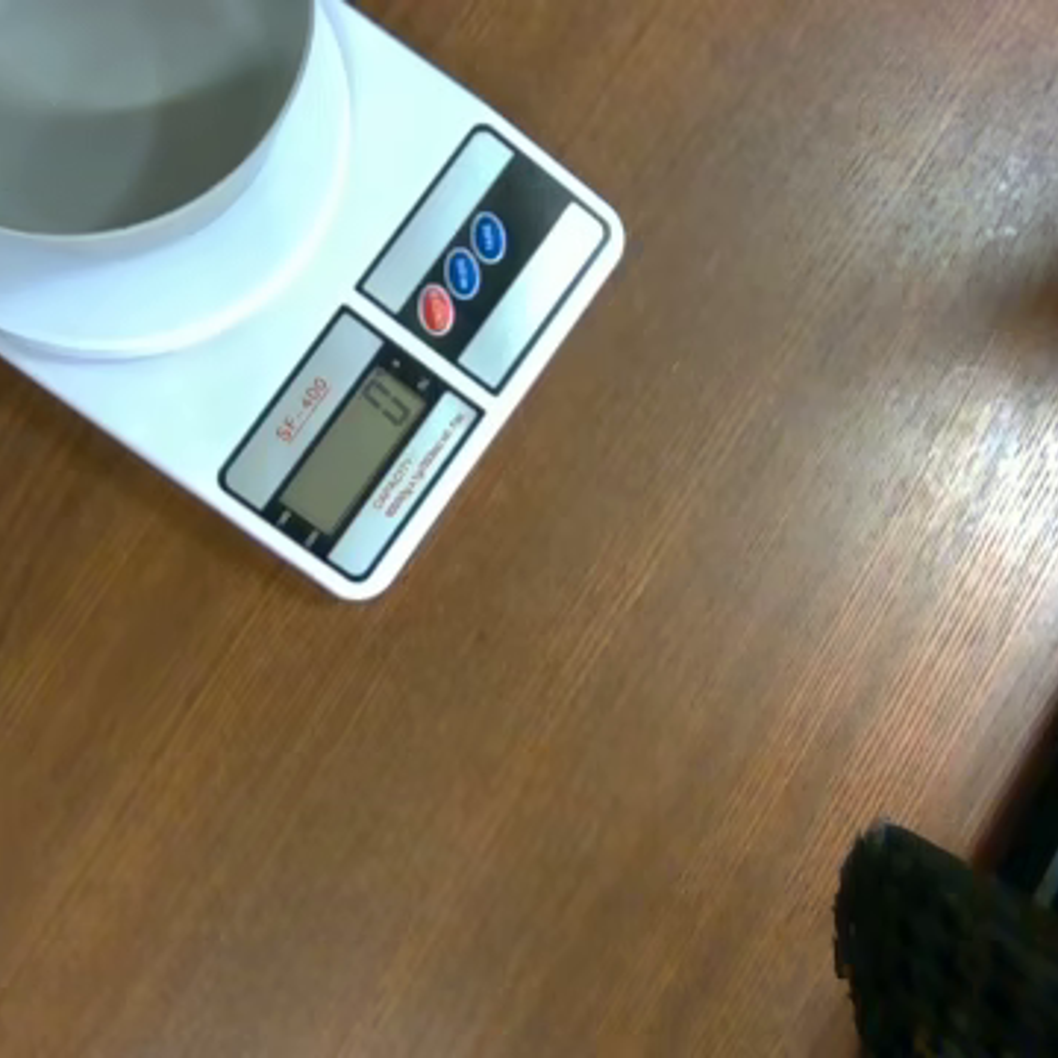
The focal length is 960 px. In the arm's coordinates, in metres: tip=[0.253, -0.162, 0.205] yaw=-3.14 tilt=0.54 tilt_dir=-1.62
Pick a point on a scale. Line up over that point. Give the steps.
Scale: pixel (307, 351)
Going straight down, the gripper lands at: (381, 688)
Error right in the image ~ -0.025 m
Error up in the image ~ 0.104 m
Image right, in the arm's axes = (cos(yaw), sin(yaw)) = (cos(-3.14), sin(-3.14)) = (-1.000, -0.002)
Image up, in the arm's axes = (-sin(yaw), cos(yaw)) = (0.002, -1.000)
Move = error right * image right + error up * image up = -0.025 * (-1.000, -0.002) + 0.104 * (0.002, -1.000) = (0.025, -0.104) m
New position = tip + move = (0.253, -0.162) + (0.025, -0.104) = (0.278, -0.266) m
Distance to move = sqrt(0.025**2 + (-0.104)**2) = 0.107 m
Already lined up (within 0.02 m)? 0.107 >= 0.02, so no
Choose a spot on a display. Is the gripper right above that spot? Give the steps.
Display: pixel (380, 415)
Going straight down, the gripper lands at: (381, 688)
Error right in the image ~ -0.002 m
Error up in the image ~ 0.085 m
Image right, in the arm's axes = (cos(yaw), sin(yaw)) = (cos(-3.14), sin(-3.14)) = (-1.000, -0.002)
Image up, in the arm's axes = (-sin(yaw), cos(yaw)) = (0.002, -1.000)
Move = error right * image right + error up * image up = -0.002 * (-1.000, -0.002) + 0.085 * (0.002, -1.000) = (0.002, -0.085) m
New position = tip + move = (0.253, -0.162) + (0.002, -0.085) = (0.255, -0.247) m
Distance to move = sqrt(0.002**2 + (-0.085)**2) = 0.085 m
Lined up (within 0.02 m)? 0.085 >= 0.02, so no
